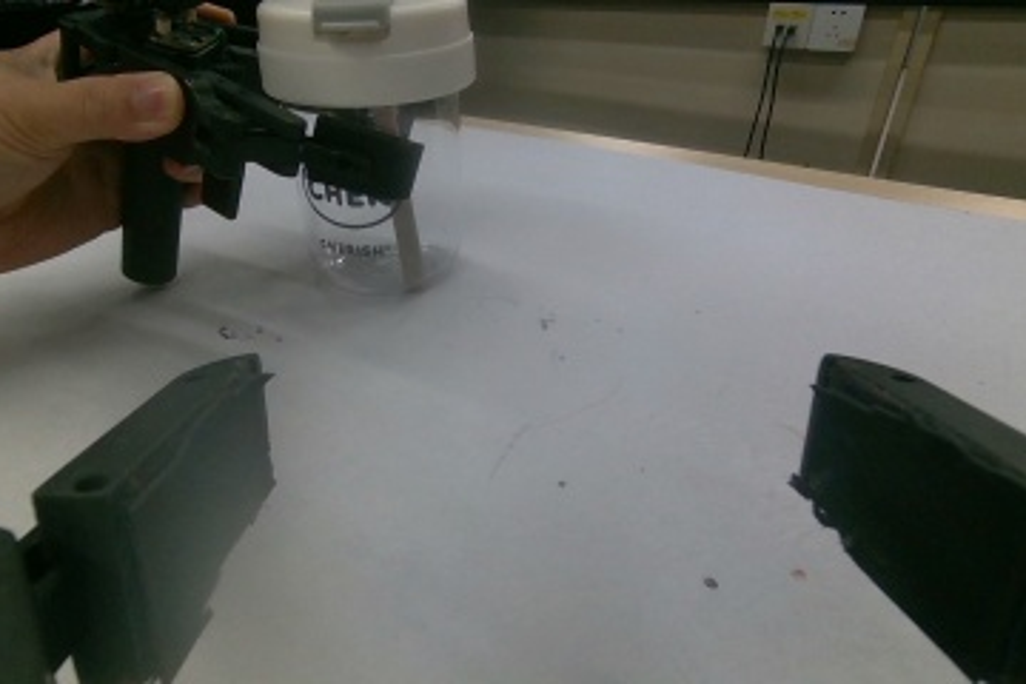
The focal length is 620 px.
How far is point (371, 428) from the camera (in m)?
0.203
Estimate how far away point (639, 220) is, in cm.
33.4
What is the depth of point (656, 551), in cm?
15.9
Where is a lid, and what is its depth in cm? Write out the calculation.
Location: (354, 52)
Edges: (260, 54), (471, 54)
Size in pixels = 471 − 260 = 211 px
True size ≈ 7.6 cm
Depth = focal length × true size / size in pixels = 620 × 7.6 / 211 = 22.3 cm
